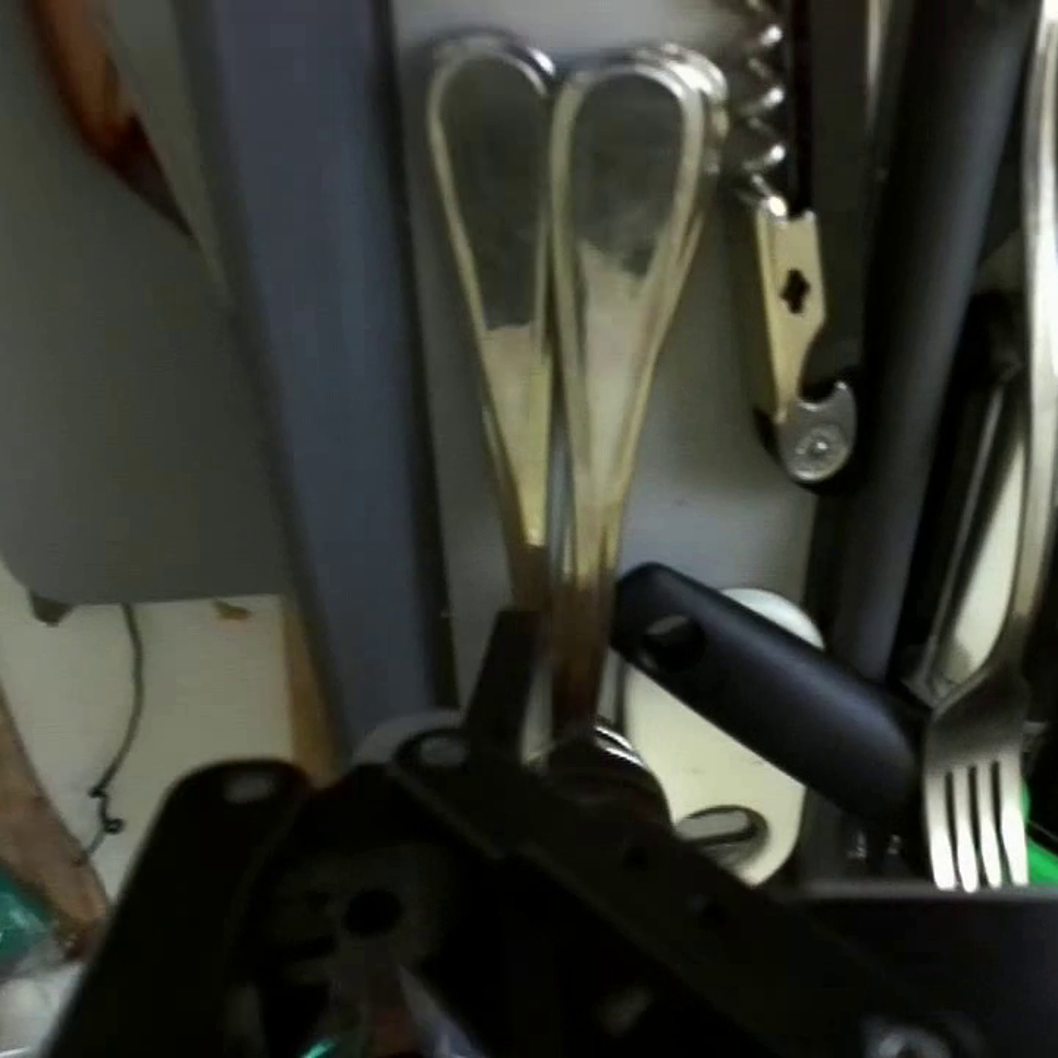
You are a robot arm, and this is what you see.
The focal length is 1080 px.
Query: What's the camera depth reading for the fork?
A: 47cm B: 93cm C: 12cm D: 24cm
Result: D
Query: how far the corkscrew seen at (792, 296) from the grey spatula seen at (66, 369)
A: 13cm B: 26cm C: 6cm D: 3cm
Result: A
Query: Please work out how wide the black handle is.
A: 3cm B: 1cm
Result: A
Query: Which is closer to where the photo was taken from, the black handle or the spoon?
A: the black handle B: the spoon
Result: B
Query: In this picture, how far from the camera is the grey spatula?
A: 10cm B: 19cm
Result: B
